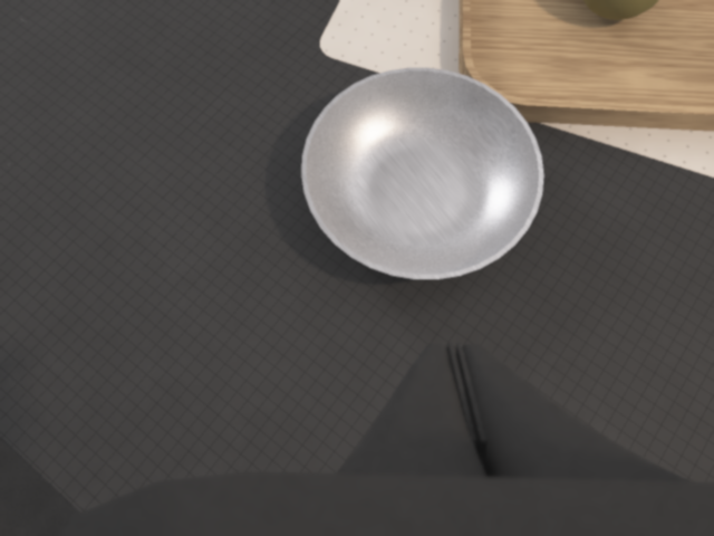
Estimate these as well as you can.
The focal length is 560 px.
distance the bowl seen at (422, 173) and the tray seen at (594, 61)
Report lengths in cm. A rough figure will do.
17
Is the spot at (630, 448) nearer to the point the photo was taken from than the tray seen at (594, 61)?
Yes.
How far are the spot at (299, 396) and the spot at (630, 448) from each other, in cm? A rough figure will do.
20
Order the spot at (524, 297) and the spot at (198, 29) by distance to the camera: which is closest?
spot at (524, 297)
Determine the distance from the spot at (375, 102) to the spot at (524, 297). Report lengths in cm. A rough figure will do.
17
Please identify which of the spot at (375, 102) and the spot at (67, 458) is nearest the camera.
spot at (67, 458)
